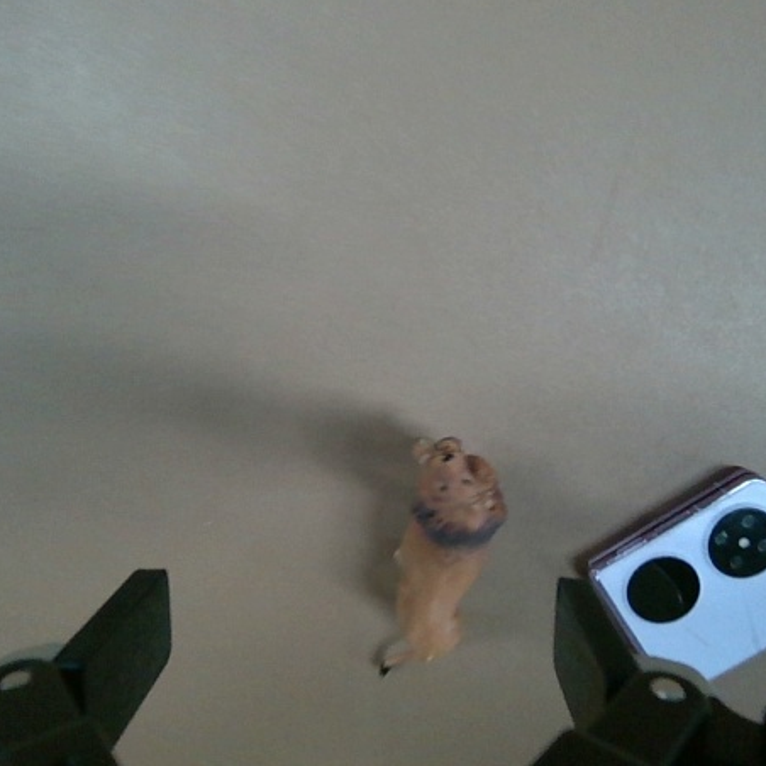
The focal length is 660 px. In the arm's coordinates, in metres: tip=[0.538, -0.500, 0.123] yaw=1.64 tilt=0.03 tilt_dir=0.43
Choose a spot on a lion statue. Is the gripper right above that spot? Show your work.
Lion statue: pixel (443, 553)
Where the gripper would land: (378, 475)
Gap right in the image ≈ 0.024 m
Gap up in the image ≈ -0.014 m
Image right, in the arm's axes = (cos(yaw), sin(yaw)) = (cos(1.64), sin(1.64)) = (-0.069, 0.998)
Image up, in the arm's axes = (-sin(yaw), cos(yaw)) = (-0.998, -0.069)
Move = gap right × image right + gap up × image up = 0.024 × (-0.069, 0.998) + (-0.014) × (-0.998, -0.069) = (0.012, 0.025) m
Target = tip + move = (0.538, -0.500) + (0.012, 0.025) = (0.550, -0.475) m
Length of the move = √(0.012² + 0.025²) = 0.028 m
Lined up (within 0.02 m)? 0.028 ≥ 0.02, so no
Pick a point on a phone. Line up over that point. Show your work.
Phone: pixel (714, 570)
Where the gripper would land: (378, 475)
Gap right in the image ≈ 0.144 m
Gap up in the image ≈ -0.042 m
Image right, in the arm's axes = (cos(yaw), sin(yaw)) = (cos(1.64), sin(1.64)) = (-0.069, 0.998)
Image up, in the arm's axes = (-sin(yaw), cos(yaw)) = (-0.998, -0.069)
Move = gap right × image right + gap up × image up = 0.144 × (-0.069, 0.998) + (-0.042) × (-0.998, -0.069) = (0.032, 0.147) m
Target = tip + move = (0.538, -0.500) + (0.032, 0.147) = (0.570, -0.353) m
Length of the move = √(0.032² + 0.147²) = 0.150 m
Lined up before moving (within 0.02 m)? 0.150 ≥ 0.02, so no
